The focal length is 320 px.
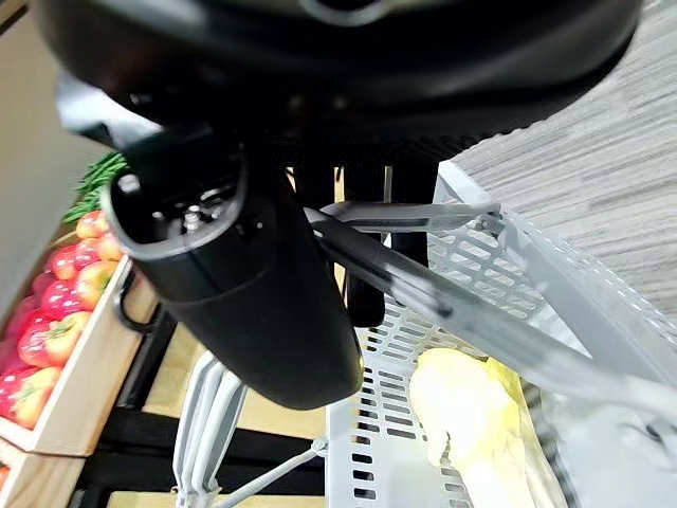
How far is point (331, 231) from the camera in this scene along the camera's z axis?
0.271ft

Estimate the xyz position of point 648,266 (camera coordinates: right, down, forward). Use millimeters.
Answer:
(535, 6, 545)

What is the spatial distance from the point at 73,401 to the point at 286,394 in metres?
0.442

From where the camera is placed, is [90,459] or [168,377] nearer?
[90,459]

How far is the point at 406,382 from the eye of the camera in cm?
33.2

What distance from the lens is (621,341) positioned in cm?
13.0

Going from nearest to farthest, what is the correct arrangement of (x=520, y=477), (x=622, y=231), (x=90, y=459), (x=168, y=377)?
(x=520, y=477) < (x=90, y=459) < (x=168, y=377) < (x=622, y=231)

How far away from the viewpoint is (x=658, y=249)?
546 millimetres

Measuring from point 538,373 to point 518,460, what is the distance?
222mm

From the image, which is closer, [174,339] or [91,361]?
[91,361]

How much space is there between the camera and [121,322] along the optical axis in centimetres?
43.1

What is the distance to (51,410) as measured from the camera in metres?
0.359

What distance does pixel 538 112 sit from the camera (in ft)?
0.180

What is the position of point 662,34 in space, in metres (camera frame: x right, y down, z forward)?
(0.724, -0.507, 0.687)

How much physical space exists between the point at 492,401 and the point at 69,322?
513mm

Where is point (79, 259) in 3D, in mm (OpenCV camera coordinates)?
(-411, -4, 511)

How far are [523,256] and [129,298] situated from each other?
47.5 cm

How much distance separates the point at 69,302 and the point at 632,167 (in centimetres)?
101.1

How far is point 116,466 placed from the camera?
40.4 centimetres

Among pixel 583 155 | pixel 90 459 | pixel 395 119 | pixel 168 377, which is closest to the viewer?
pixel 395 119

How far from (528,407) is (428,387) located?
8.0 centimetres

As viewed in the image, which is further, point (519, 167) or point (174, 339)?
point (519, 167)

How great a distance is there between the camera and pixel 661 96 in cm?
64.2
